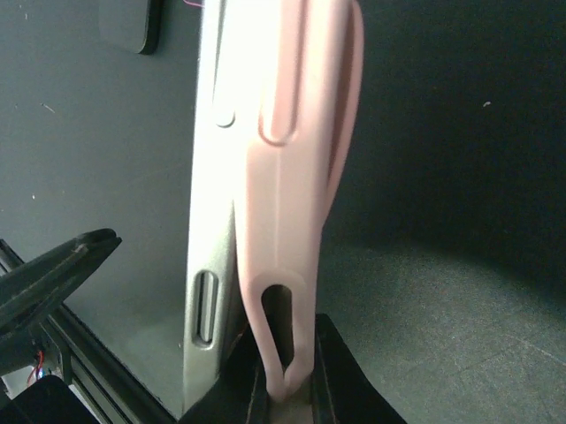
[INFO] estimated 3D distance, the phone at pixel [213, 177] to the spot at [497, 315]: 10.7 cm
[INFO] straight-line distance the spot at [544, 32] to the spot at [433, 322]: 9.6 cm
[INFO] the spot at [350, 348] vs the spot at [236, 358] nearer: the spot at [236, 358]
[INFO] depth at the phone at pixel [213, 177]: 5.3 cm
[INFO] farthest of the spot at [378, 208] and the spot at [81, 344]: the spot at [81, 344]
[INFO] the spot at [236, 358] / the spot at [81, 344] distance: 39.0 cm
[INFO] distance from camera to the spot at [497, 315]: 11.1 cm
